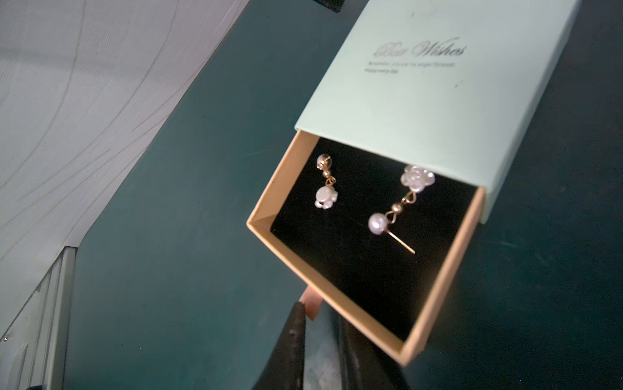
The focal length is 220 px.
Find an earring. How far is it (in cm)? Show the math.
Location: (325, 194)
Edges: (325, 209), (328, 155)
Span in the image = √((328 - 325)² + (209 - 155)²) = 54 px
True span ≈ 2.9 cm
Depth = focal length × true span / span in the image = 220 × 2.9 / 54 = 11.8 cm
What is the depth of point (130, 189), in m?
0.334
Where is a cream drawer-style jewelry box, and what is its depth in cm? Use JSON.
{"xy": [427, 95], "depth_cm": 8.8}
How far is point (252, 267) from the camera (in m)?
0.150
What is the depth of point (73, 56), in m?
0.294
